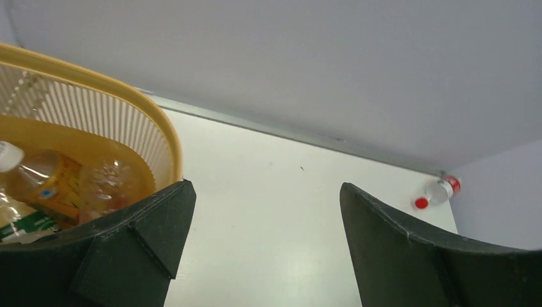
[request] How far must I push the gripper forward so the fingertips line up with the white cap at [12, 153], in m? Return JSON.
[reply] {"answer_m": 0.103}
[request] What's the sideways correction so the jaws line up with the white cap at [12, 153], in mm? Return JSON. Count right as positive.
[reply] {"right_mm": -278}
